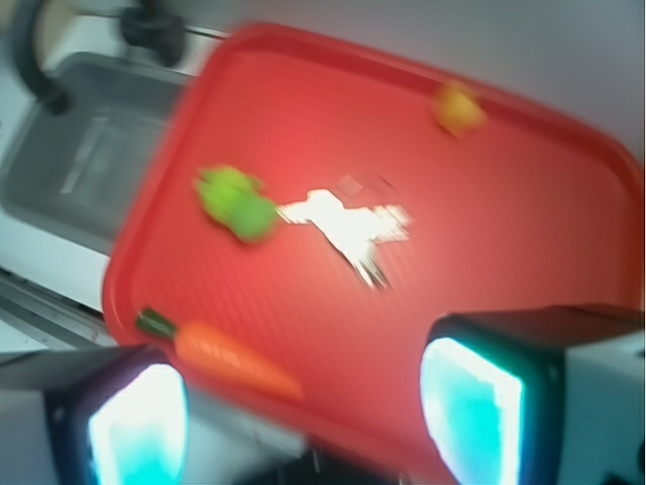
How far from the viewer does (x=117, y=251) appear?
24.8 centimetres

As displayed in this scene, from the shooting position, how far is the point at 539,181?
0.858 ft

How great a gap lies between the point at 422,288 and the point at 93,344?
258mm

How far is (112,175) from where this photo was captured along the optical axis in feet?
0.965

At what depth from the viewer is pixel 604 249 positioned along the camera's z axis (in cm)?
24.9

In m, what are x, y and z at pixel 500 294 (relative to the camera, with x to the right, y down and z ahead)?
(0.145, 0.035, 0.244)

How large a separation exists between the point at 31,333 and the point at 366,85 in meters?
0.351

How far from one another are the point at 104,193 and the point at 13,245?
0.095 m

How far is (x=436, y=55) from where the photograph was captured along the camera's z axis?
0.297 m

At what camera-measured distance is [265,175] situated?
269 mm

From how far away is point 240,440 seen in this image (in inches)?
9.36

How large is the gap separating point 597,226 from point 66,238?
44.7cm

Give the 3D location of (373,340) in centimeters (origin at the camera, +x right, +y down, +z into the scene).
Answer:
(4.9, 6.7, 24.0)

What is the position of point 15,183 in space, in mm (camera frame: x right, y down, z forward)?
(-271, -59, 287)

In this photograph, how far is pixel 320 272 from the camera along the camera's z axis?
25.2cm

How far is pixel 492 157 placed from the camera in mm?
266

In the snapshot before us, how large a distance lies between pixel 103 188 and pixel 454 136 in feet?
1.013

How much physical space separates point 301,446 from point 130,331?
0.148m
